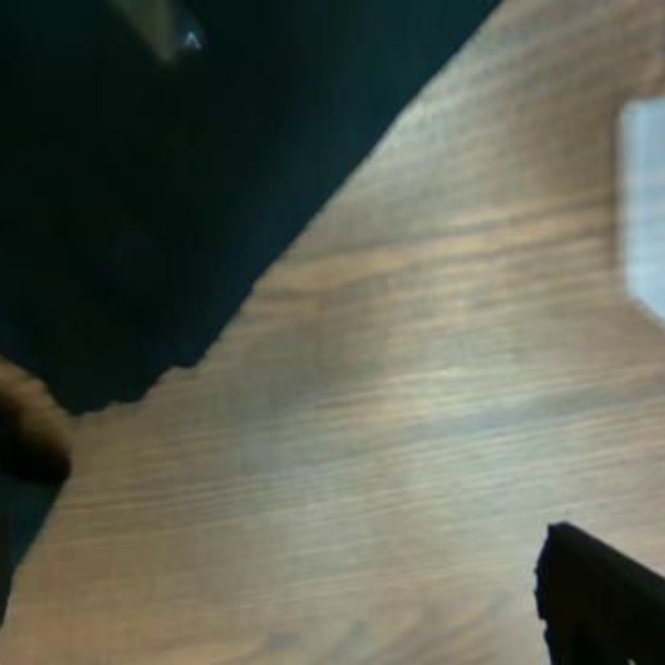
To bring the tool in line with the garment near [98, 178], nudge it left.
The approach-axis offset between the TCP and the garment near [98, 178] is five inches.
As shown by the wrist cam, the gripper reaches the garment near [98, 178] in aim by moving up.
